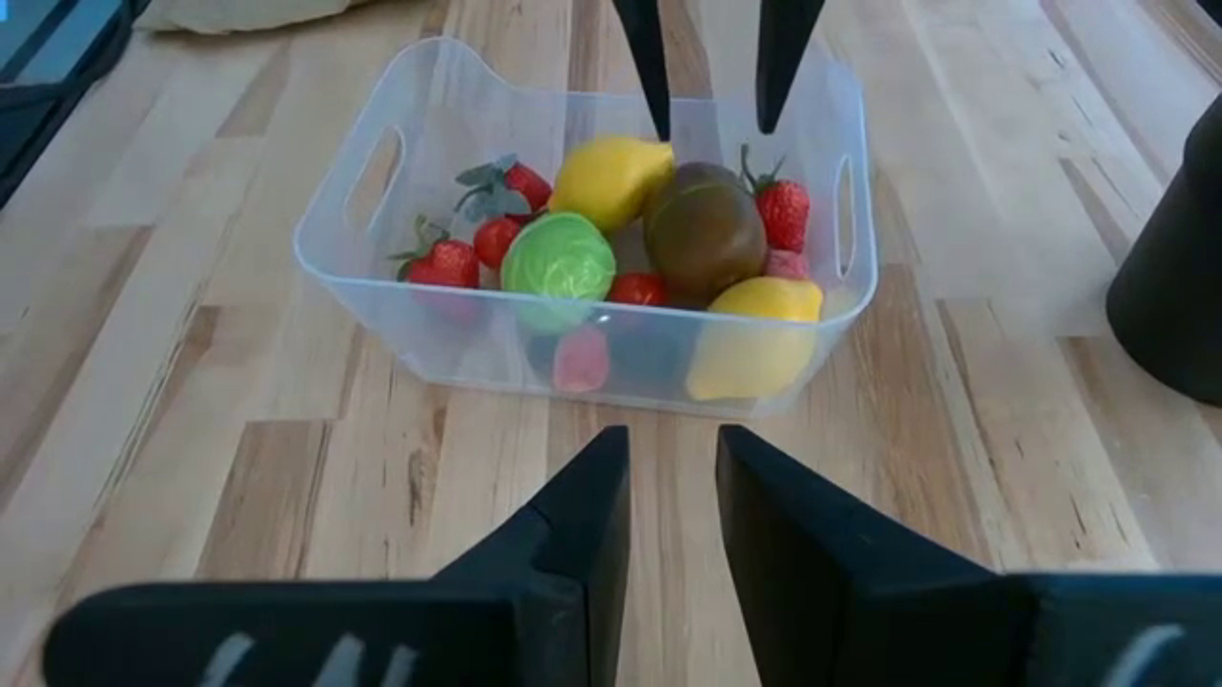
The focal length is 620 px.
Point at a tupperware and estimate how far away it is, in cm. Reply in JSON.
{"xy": [461, 117], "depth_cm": 31.7}
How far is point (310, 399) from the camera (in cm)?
27.1
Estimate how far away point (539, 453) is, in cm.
25.4
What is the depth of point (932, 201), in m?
0.321
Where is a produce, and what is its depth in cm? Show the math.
Pixel: (617, 168)
Opposite edges: (566, 159), (649, 193)
Apparent size = sqrt((649 - 566)^2 + (193 - 159)^2) = 90 px
True size: about 4.3 cm
Distance = focal length * true size / apparent size = 620 * 4.3 / 90 = 29.6 cm
